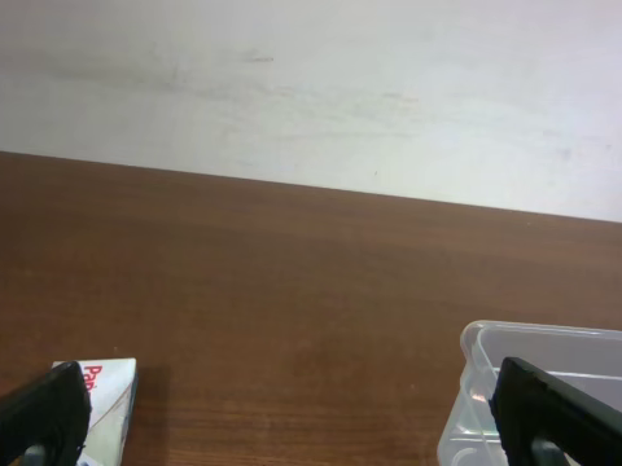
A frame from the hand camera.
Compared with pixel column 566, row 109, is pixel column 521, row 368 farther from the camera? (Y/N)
N.
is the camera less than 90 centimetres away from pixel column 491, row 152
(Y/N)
Y.
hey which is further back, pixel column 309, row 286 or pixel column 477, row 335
Pixel column 309, row 286.
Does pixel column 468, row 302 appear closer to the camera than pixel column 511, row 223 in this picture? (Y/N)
Y.
